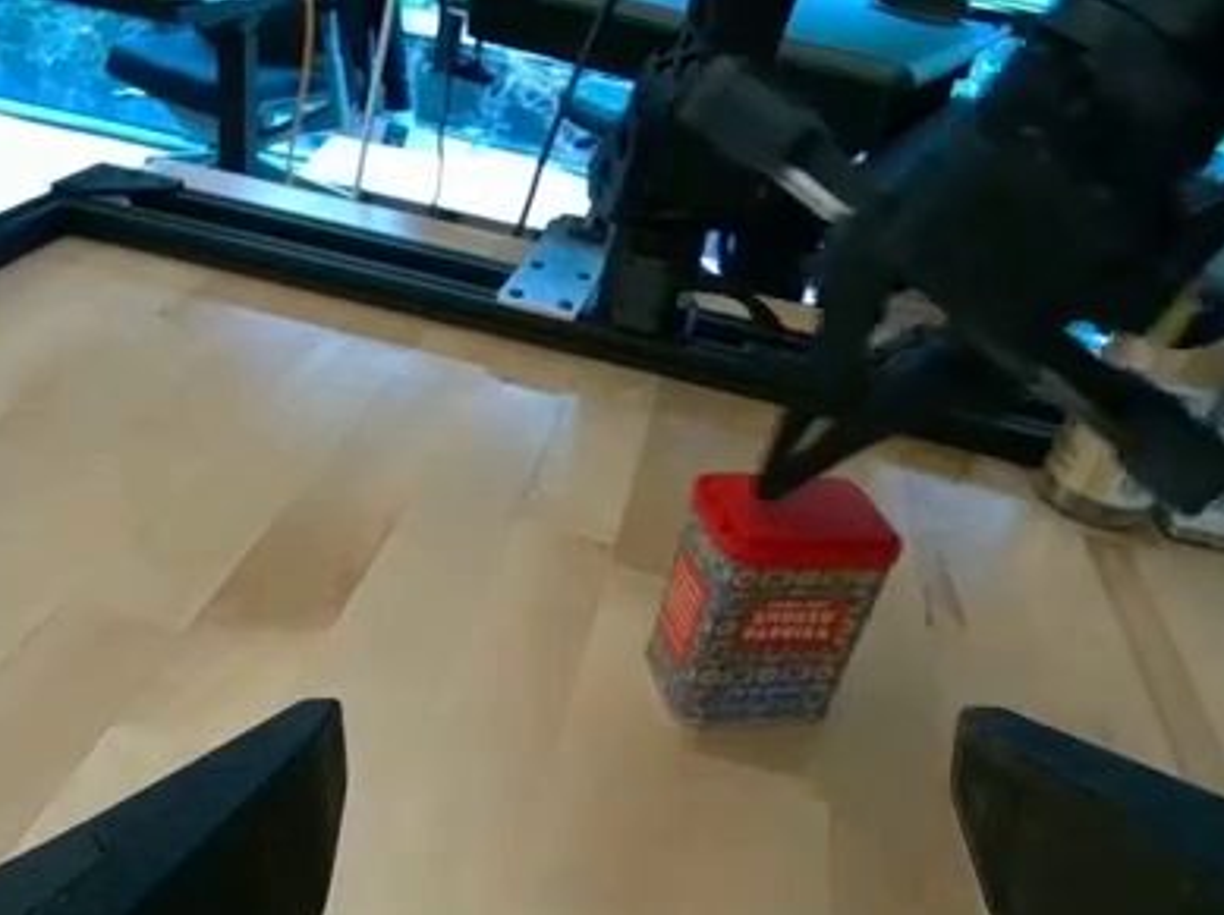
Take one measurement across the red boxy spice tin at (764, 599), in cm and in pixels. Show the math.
True span: about 6.8 cm
Opposite edges: (671, 574), (862, 626)
Span in the image = sqrt((862 - 671)^2 + (626 - 574)^2) = 198 px
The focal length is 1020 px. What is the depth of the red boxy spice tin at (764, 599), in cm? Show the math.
Depth = focal length * true span / span in the image = 1020 * 6.8 / 198 = 35.0 cm
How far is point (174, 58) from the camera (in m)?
2.50
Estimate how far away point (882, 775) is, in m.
0.37
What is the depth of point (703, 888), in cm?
31.5
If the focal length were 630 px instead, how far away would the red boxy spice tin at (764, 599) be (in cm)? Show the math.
Depth = focal length * true span / span in the image = 630 * 6.8 / 198 = 21.6 cm
